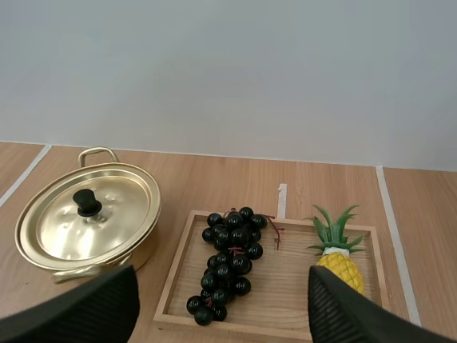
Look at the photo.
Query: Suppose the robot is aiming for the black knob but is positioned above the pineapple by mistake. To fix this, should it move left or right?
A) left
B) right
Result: A
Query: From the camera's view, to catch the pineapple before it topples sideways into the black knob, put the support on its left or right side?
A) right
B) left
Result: B
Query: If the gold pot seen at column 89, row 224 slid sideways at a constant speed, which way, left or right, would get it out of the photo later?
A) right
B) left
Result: A
